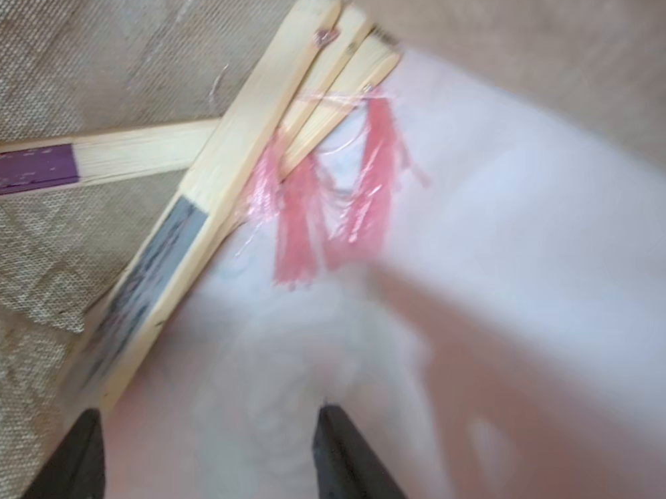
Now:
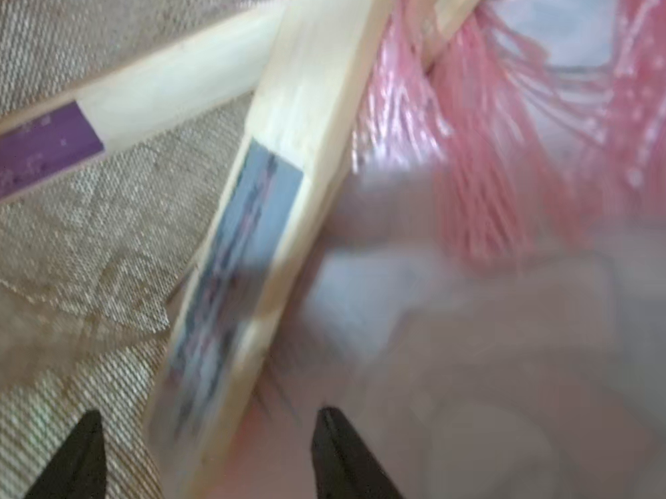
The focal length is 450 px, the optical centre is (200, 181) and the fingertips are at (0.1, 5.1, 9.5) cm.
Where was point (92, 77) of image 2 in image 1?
[86, 133]
